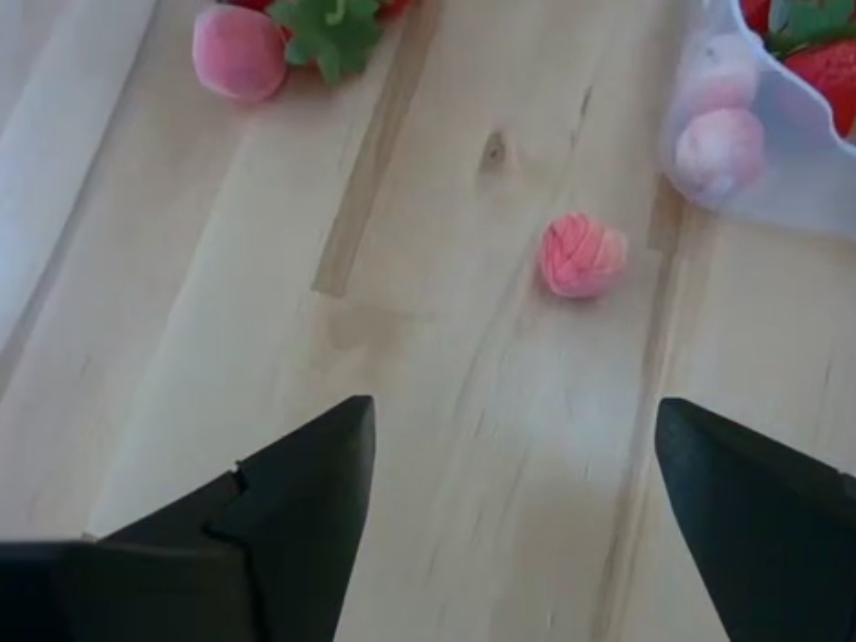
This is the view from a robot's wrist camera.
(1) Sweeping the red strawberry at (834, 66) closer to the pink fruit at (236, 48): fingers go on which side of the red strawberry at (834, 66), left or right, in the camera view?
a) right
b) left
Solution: a
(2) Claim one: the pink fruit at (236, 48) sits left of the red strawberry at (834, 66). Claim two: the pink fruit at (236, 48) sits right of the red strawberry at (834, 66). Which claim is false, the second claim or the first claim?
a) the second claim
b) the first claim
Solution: a
